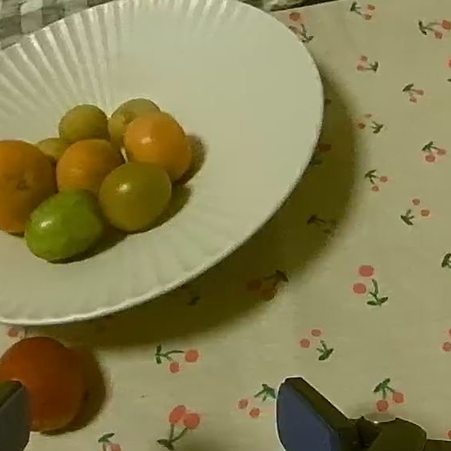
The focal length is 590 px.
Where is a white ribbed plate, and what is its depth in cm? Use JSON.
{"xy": [233, 58], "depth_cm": 28.6}
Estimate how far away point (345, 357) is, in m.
0.209
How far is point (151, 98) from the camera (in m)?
0.313
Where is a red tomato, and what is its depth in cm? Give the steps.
Location: (42, 380)
Edges: (12, 345), (76, 416)
Size in the image = √((76 - 12)² + (416 - 345)²) = 96 px
Physical size ≈ 3.7 cm
Distance = focal length · physical size / size in the image = 590 · 3.7 / 96 = 22.7 cm
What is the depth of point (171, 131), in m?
0.261
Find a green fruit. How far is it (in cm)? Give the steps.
Location: (66, 223)
Edges: (26, 244), (98, 211)
Size in the image = √((98 - 26)² + (244 - 211)²) = 79 px
Physical size ≈ 3.4 cm
Distance = focal length · physical size / size in the image = 590 · 3.4 / 79 = 25.4 cm
